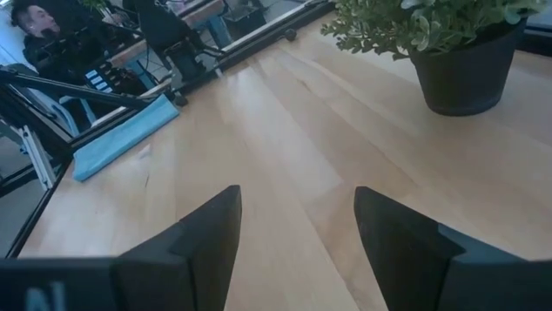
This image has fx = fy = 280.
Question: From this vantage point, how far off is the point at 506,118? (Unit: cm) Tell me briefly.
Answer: Depth: 24.7 centimeters.

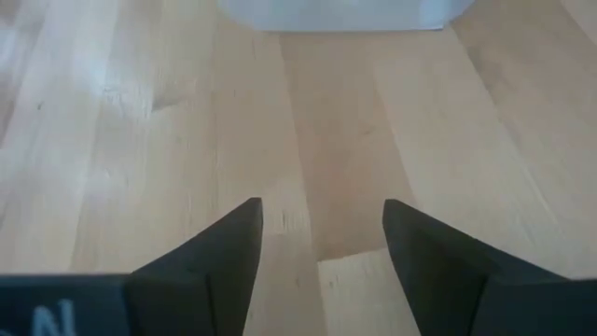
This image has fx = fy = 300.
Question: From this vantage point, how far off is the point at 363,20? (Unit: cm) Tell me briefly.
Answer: Depth: 17.5 centimeters.

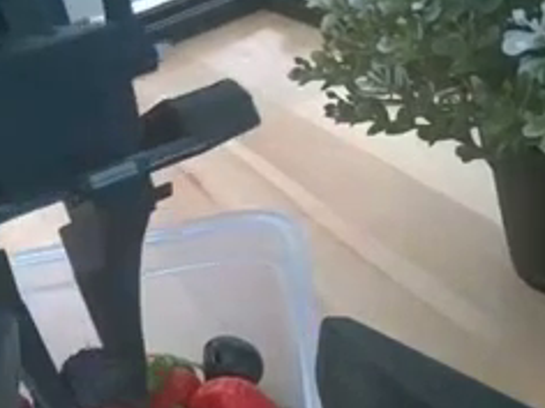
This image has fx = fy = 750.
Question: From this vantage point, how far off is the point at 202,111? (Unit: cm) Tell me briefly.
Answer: Depth: 27.9 centimeters.

